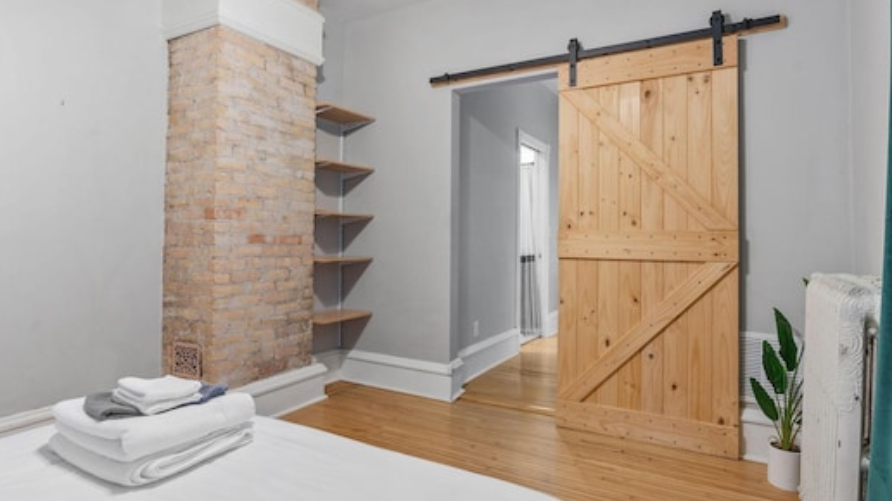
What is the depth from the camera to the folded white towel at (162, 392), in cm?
137.6
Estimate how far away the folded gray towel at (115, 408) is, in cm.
129.4
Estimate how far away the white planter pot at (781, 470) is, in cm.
240.0
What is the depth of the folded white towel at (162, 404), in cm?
134.6
